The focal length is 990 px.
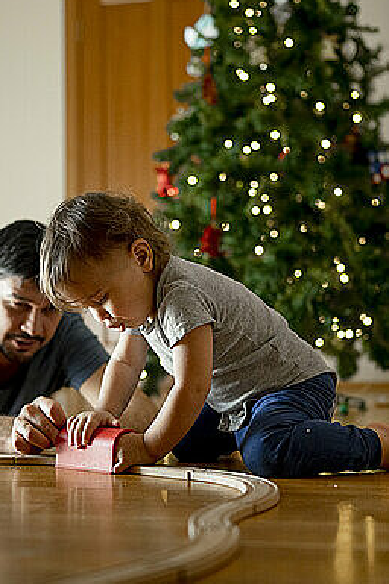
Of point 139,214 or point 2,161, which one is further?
point 2,161

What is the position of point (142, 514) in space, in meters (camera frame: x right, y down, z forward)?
(-0.06, 0.27, 1.21)

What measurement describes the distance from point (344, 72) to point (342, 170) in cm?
34

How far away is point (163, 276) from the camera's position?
5.38 ft

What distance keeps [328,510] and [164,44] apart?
4319 mm

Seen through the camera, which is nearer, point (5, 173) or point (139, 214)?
point (139, 214)

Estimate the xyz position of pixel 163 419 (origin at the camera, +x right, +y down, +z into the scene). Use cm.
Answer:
(-5, 20, 156)

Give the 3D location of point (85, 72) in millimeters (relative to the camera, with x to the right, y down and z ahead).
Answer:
(-583, -1180, 5374)

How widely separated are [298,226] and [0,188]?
2580 mm

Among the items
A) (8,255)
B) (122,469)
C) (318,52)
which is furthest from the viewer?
(318,52)

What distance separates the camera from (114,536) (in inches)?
42.0

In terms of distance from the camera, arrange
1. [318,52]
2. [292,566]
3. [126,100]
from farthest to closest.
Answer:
[126,100], [318,52], [292,566]

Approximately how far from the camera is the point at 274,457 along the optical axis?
5.25ft

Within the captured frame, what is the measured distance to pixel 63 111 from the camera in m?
5.38

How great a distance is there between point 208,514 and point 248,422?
63 centimetres

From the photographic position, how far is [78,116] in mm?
5363

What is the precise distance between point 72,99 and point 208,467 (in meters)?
3.94

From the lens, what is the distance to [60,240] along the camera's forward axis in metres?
1.56

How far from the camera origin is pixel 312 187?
128 inches

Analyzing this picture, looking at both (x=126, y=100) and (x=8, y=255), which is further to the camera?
(x=126, y=100)

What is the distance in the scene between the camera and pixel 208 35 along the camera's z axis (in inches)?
136

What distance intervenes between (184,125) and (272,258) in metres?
0.57

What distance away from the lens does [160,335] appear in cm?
167
